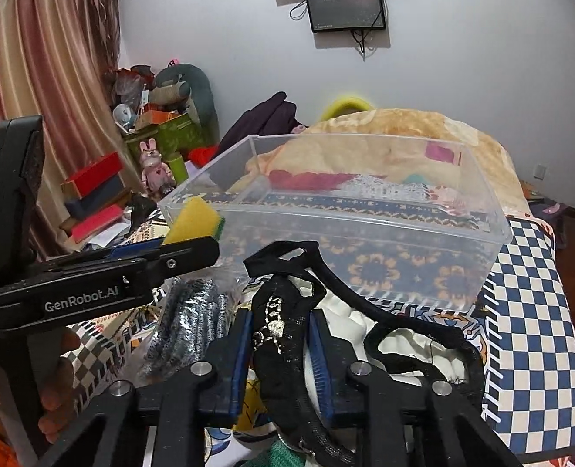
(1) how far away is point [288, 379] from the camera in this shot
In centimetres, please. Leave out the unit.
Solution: 9.2
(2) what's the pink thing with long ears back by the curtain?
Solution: It looks like a pink bunny toy.
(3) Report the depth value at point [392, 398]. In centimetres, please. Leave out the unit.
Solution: 5.9
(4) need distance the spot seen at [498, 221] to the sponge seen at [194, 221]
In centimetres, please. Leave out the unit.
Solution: 19.5
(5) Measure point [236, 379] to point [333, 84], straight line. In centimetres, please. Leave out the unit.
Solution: 161.3
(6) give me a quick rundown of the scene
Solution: It's a bedroom-like space with a clear plastic container on a patterned cover and a mix of small items in front of it. A black gripper labelled GenRobot.AI is in the foreground, with part of a hand visible at the left. Behind are a curtain, a cluttered pile of belongings and a pale wall with a dark box mounted on it.
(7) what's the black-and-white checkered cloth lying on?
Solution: the bed
